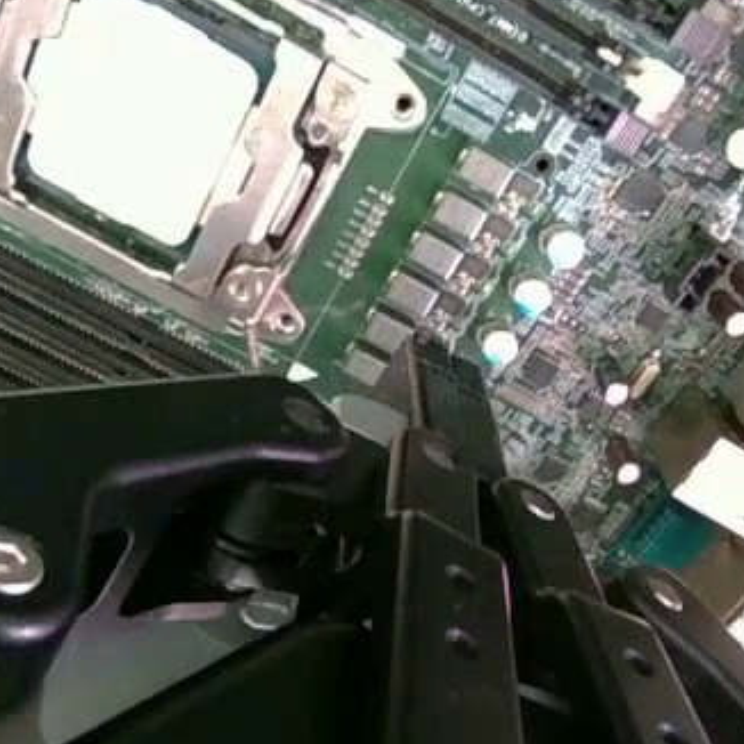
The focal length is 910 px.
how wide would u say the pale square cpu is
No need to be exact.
43 millimetres
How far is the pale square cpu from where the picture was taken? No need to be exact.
186 millimetres
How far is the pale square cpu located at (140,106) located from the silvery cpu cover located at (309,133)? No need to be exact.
35 millimetres
